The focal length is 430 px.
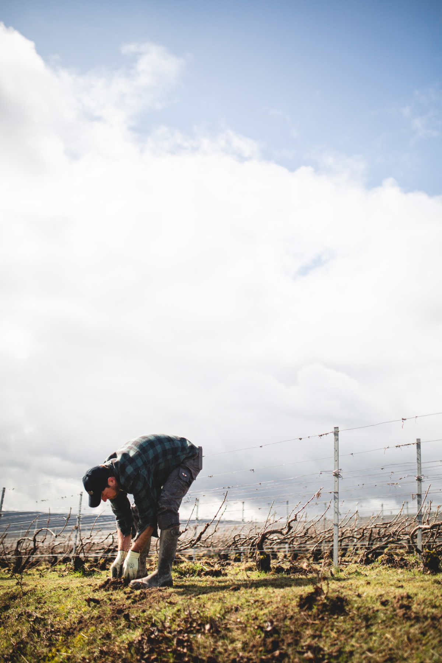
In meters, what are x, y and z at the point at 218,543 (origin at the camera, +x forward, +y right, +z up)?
(17.75, -0.08, -8.74)

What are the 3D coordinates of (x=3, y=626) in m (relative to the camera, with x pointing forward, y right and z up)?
(4.73, -2.40, -3.25)

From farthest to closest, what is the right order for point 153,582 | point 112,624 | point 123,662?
point 153,582 > point 112,624 > point 123,662

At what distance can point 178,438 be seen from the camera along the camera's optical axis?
219 inches

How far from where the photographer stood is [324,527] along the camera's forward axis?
31.8 feet

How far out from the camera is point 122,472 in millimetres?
4930

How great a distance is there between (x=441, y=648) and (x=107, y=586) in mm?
4081

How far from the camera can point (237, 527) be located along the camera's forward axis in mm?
15688

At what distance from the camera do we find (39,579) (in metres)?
8.15

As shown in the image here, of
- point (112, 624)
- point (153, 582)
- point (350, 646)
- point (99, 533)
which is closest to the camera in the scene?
point (350, 646)

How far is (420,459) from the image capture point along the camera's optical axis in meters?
7.15

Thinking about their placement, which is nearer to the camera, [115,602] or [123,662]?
[123,662]

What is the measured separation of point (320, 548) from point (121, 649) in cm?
789

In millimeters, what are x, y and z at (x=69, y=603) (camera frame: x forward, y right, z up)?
(4934, -1744, -3123)

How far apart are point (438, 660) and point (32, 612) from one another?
14.1 ft

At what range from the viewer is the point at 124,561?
517cm

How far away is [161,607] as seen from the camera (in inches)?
152

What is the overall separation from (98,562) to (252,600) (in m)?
6.89

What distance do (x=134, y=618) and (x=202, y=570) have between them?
3453 millimetres

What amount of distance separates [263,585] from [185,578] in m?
2.07

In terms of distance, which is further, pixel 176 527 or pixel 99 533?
pixel 99 533

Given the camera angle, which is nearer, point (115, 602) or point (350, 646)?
point (350, 646)

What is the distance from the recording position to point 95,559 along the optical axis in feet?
33.9
